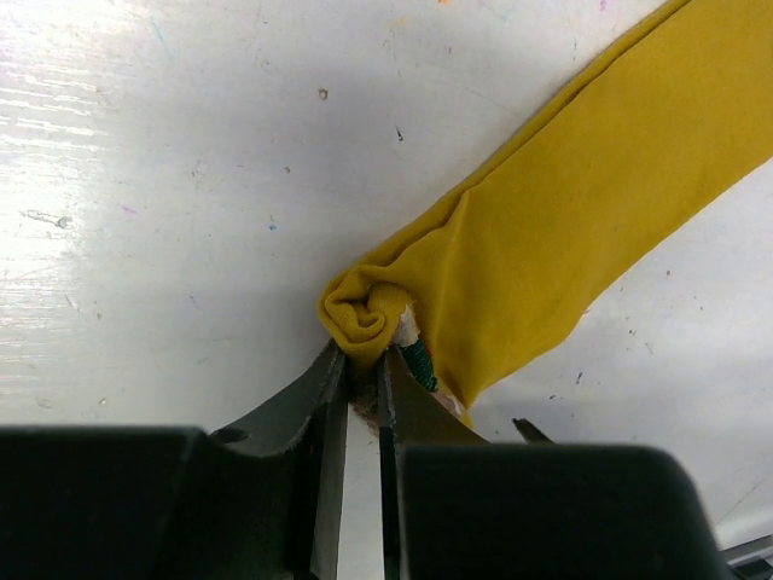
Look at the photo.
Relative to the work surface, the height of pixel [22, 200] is 0.000 m.
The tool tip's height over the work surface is 0.017 m.
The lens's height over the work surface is 0.138 m.
